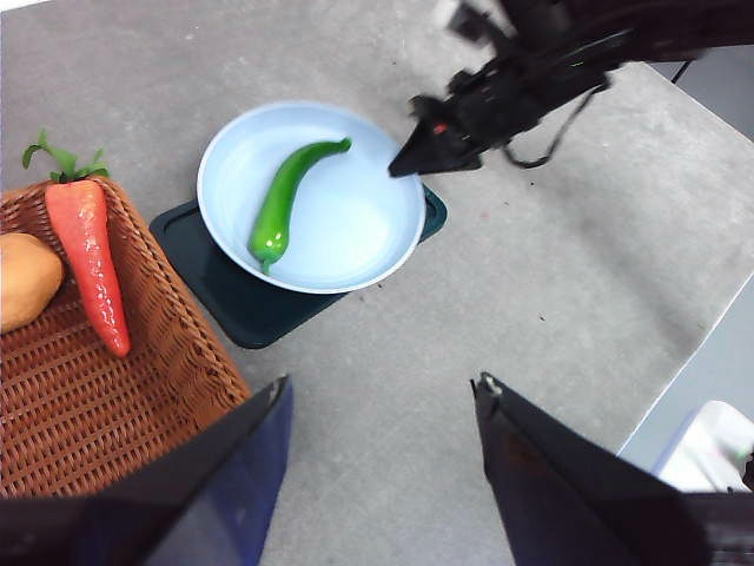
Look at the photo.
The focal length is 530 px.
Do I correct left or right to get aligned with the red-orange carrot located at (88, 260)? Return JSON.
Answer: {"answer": "left"}
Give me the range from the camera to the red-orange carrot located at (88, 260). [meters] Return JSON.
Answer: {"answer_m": 0.403}
